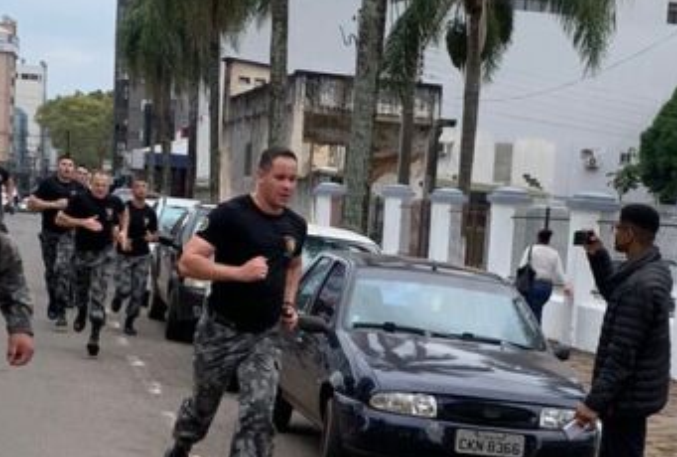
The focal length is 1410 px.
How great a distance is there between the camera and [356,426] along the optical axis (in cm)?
847

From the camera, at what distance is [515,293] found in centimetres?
1041

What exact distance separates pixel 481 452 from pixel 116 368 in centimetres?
614

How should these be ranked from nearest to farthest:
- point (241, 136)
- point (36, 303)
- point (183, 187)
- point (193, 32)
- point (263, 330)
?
point (263, 330) → point (36, 303) → point (193, 32) → point (241, 136) → point (183, 187)

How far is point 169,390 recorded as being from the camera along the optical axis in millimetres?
12582

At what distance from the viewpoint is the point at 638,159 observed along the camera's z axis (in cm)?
6028

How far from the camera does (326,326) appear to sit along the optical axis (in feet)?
31.1

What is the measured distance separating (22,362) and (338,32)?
62.2 m

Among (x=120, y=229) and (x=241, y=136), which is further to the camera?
(x=241, y=136)

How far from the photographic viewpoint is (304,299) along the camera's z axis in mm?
10723

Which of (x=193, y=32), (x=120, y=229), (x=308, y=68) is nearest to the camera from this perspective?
(x=120, y=229)

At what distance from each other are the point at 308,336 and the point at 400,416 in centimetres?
170

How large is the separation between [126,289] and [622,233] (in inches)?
397

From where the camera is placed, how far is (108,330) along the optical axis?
17206mm

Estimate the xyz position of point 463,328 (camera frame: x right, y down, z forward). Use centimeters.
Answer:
(87, 70, 984)

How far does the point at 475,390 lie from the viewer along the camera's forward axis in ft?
27.9

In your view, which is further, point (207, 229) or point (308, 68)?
point (308, 68)

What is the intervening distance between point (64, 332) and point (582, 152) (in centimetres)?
5055

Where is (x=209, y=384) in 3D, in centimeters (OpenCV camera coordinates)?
(-65, 78, 700)

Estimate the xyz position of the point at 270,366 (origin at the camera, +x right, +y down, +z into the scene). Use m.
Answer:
(-0.34, 0.69, 7.01)

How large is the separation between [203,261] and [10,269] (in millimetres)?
1477

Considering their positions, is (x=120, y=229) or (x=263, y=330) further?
(x=120, y=229)

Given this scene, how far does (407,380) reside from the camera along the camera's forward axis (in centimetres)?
855
